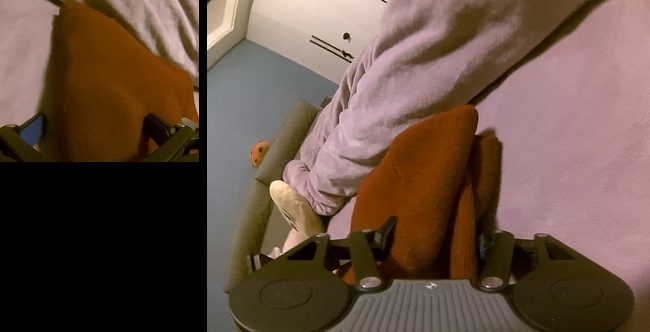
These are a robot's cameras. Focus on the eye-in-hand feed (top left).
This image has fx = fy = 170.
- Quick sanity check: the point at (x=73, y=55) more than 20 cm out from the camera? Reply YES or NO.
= NO.
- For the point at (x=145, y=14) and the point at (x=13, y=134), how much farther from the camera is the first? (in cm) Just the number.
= 16.0
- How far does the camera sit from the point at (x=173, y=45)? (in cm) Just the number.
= 29.2
